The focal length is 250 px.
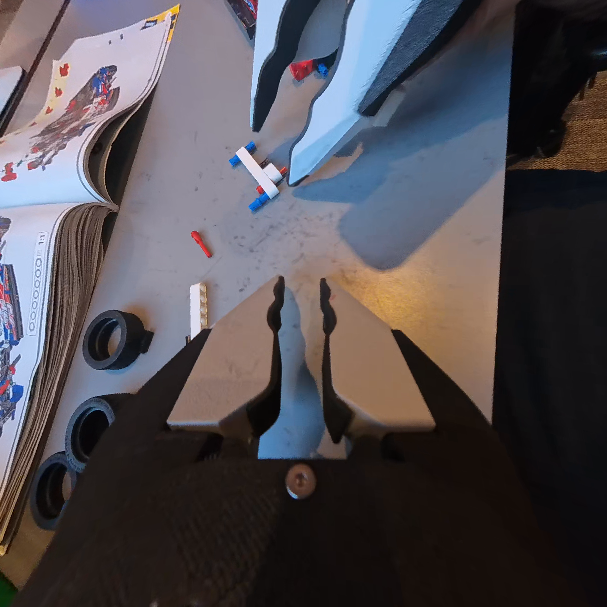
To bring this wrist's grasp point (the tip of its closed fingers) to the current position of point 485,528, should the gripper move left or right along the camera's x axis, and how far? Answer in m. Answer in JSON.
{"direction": "right", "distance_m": 0.032}

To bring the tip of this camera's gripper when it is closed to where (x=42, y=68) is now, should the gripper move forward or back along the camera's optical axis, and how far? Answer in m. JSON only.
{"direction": "forward", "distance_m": 0.214}

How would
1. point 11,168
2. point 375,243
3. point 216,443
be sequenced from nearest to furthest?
point 216,443 → point 375,243 → point 11,168

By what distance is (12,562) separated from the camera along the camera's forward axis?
17.2 centimetres

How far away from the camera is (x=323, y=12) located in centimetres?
13.4

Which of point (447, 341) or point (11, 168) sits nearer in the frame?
point (447, 341)

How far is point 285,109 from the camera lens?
0.659ft

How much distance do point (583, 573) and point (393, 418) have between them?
0.751 feet

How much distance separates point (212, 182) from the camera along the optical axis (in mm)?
206

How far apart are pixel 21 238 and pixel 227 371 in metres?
0.251

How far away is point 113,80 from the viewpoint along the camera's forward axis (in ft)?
0.962

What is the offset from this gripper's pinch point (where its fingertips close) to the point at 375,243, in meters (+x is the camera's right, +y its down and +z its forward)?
(0.043, -0.021, 0.000)

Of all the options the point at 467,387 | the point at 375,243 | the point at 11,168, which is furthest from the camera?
the point at 11,168

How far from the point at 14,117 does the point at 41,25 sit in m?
0.195

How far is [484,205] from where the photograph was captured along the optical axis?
0.138 metres

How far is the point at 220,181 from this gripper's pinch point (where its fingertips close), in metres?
0.118

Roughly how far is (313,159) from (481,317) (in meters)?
0.122

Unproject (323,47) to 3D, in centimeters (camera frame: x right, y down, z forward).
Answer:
(1.2, -15.5, 15.4)

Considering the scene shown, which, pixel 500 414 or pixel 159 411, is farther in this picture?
pixel 500 414

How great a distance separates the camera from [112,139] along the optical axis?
227mm

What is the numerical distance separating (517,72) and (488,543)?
34.50 inches

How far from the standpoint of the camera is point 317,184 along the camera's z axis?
6.87 inches

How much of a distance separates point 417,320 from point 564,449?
0.484 feet

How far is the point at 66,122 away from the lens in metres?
0.269

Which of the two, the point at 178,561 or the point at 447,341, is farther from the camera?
the point at 447,341

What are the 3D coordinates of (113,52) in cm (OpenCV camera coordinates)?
(-23.2, -30.6, 31.1)

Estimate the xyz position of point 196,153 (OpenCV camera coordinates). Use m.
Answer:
(-0.093, -0.130, 0.221)
